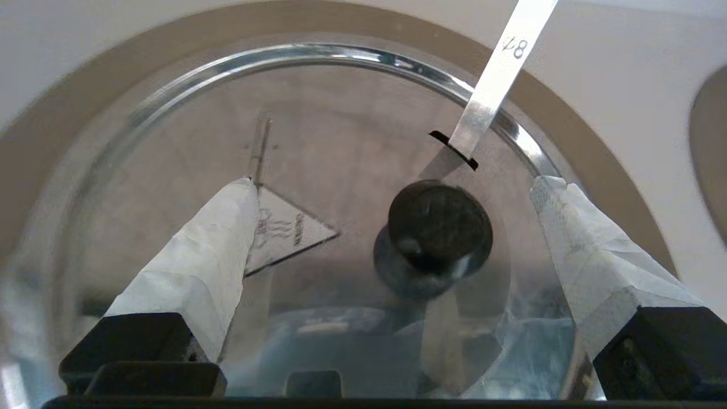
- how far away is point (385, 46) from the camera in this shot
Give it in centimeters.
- About 22.2 centimeters.
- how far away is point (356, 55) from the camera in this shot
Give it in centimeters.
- About 21.3 centimeters.
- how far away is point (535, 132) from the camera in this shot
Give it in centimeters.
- About 20.7 centimeters.
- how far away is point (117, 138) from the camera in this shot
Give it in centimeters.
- About 16.6 centimeters.
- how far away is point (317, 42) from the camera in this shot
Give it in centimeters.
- About 21.4 centimeters.
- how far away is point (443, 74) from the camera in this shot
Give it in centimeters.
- About 21.5 centimeters.
